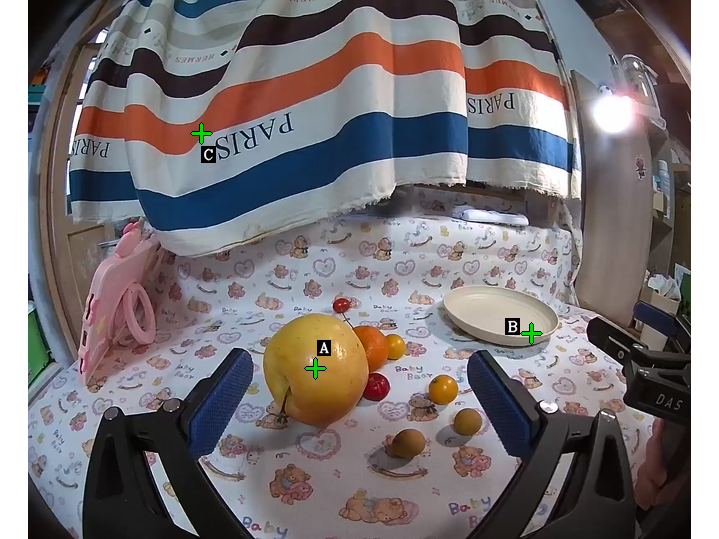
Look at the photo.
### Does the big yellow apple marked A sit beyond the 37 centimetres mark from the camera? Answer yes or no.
no

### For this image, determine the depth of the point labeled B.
around 30.5 centimetres

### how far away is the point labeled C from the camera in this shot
around 28.1 centimetres

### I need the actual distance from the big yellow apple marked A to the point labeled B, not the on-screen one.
around 31.9 centimetres

